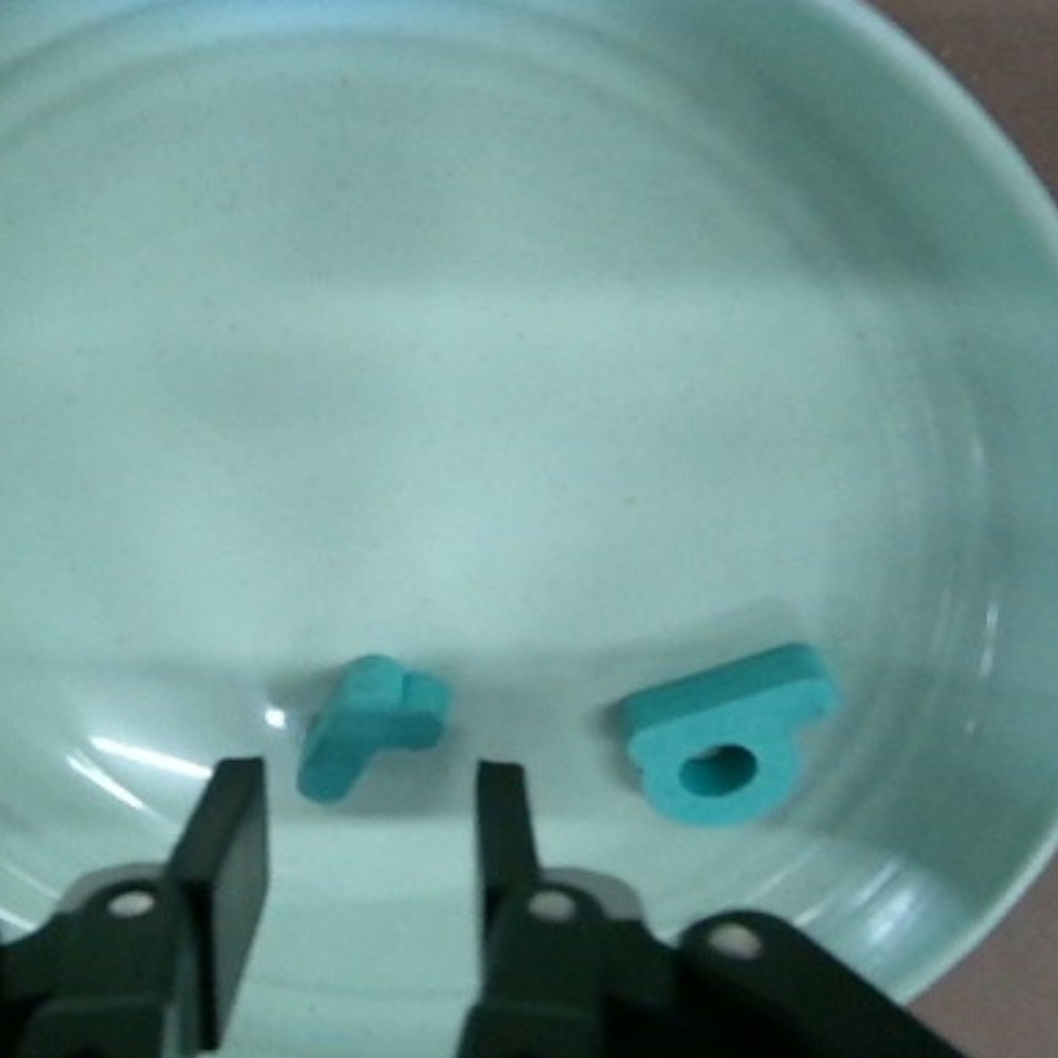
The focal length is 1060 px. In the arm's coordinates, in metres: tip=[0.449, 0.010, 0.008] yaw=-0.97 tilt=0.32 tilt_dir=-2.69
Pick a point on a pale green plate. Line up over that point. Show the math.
Pale green plate: pixel (239, 258)
Where the gripper would land: (379, 784)
Error right in the image ≈ -0.015 m
Error up in the image ≈ 0.088 m
Image right, in the arm's axes = (cos(yaw), sin(yaw)) = (cos(-0.97), sin(-0.97)) = (0.565, -0.825)
Image up, in the arm's axes = (-sin(yaw), cos(yaw)) = (0.825, 0.565)
Move = error right * image right + error up * image up = -0.015 * (0.565, -0.825) + 0.088 * (0.825, 0.565) = (0.064, 0.062) m
New position = tip + move = (0.449, 0.010) + (0.064, 0.062) = (0.513, 0.072) m
Distance to move = sqrt(0.064^2 + 0.062^2) = 0.089 m
Lined up already (within 0.02 m)? 0.089 >= 0.02, so no
